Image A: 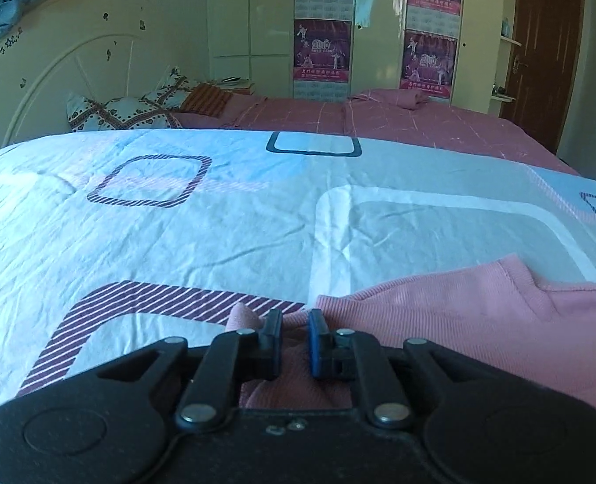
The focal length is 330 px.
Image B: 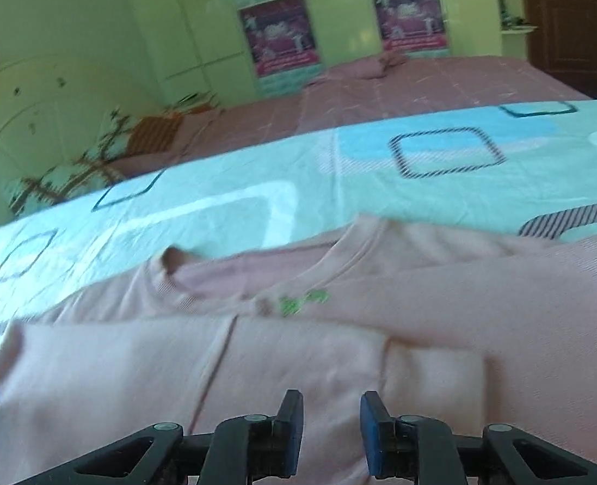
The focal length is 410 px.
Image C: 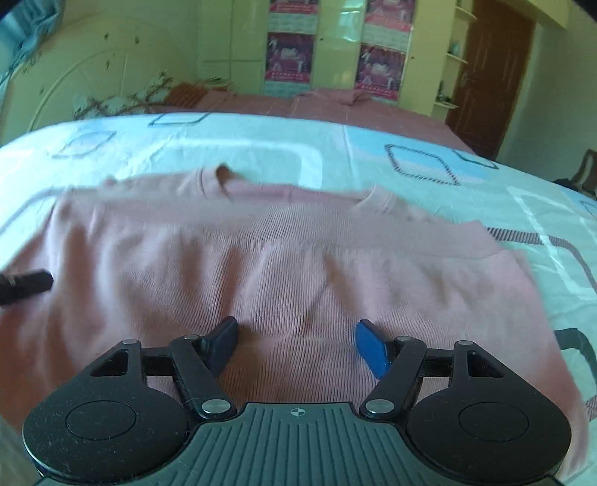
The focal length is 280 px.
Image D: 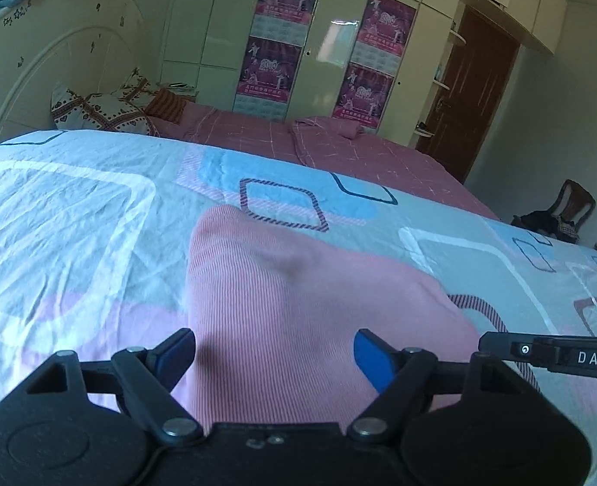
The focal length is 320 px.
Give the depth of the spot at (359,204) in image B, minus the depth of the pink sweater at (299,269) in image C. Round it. 7 inches.
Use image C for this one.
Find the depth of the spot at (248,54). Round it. 72 inches.
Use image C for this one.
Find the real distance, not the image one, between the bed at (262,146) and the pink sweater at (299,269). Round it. 9 inches.
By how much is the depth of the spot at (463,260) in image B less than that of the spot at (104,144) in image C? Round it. 4 inches.
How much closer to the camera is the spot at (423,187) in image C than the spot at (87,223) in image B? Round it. 8 inches.
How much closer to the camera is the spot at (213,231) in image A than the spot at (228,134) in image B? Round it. 53 inches.
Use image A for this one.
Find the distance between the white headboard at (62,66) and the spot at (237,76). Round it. 60 inches.
